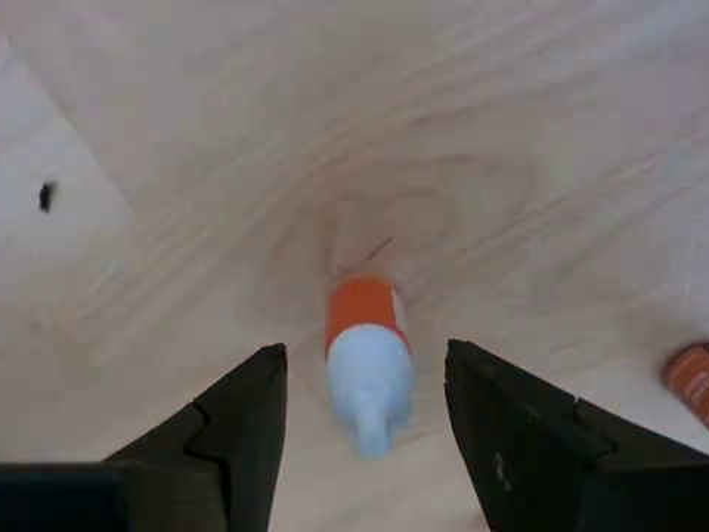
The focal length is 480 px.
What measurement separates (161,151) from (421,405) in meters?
0.11

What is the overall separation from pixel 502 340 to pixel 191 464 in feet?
0.35

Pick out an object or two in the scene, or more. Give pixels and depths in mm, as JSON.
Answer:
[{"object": "orange food coloring bottle", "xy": [367, 355], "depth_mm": 96}]

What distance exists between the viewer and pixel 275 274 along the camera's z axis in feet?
0.43

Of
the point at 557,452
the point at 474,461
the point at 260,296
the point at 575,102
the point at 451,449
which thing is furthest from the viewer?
the point at 451,449

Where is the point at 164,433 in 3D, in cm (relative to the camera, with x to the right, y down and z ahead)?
(-2.6, 2.3, 6.3)

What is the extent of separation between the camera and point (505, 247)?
5.14 inches

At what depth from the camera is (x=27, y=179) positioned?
12.0cm

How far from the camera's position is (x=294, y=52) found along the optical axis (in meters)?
0.11

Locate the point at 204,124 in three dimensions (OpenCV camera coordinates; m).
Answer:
(-0.037, -0.035, 0.116)

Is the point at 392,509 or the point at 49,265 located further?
the point at 392,509

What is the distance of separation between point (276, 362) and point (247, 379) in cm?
1.0

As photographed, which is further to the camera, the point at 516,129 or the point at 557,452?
the point at 516,129

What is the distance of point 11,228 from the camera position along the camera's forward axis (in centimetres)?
12.6

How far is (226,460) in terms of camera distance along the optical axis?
0.196ft

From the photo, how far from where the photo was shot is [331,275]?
0.13 metres

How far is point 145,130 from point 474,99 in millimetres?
81

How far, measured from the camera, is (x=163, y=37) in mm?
107
